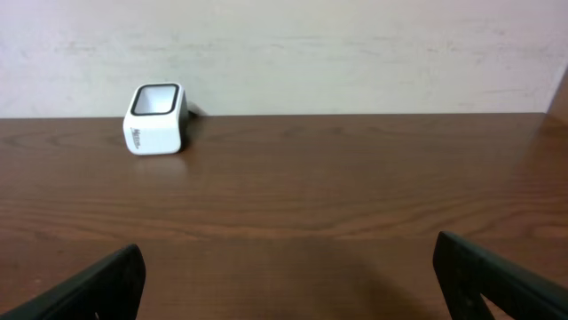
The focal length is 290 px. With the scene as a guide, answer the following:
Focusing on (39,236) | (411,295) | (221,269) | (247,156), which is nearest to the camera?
(411,295)

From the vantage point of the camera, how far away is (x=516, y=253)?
293mm

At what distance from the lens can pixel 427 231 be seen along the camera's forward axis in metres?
0.324

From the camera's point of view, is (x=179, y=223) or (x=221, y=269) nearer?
(x=221, y=269)

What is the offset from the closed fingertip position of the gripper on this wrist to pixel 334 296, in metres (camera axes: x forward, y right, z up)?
(0.165, 0.048, -0.089)

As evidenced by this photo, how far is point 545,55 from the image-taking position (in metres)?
0.547

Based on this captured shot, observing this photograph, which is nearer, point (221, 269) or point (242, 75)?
point (221, 269)

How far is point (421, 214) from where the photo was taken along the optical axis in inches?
13.65

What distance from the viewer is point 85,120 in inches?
24.00

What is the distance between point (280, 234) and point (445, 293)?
9.59 inches

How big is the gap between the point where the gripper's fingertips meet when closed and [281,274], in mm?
201

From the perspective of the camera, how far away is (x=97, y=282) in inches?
2.86

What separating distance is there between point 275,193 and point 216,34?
33.3 centimetres

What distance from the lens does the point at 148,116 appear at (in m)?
0.455

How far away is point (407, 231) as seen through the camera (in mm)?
324

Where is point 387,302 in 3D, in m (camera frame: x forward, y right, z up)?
(0.253, 0.094, -0.127)

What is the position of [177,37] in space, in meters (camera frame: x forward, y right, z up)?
(0.538, -0.196, 0.227)

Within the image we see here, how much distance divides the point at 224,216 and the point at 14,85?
582mm

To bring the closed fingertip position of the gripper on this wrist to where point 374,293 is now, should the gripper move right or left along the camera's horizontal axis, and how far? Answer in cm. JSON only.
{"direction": "right", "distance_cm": 8.5}

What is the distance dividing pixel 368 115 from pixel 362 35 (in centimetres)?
16.1

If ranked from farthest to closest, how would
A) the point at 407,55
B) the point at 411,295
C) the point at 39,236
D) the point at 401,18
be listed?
the point at 407,55
the point at 401,18
the point at 39,236
the point at 411,295

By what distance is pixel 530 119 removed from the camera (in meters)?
0.578

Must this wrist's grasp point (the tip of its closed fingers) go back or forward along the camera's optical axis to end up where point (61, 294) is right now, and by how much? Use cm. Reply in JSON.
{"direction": "back", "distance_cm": 3.1}

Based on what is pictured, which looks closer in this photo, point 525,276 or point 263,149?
point 525,276

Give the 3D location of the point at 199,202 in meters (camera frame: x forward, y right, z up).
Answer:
(0.375, -0.107, -0.056)

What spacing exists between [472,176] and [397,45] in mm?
276

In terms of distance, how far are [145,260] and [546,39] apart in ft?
2.464
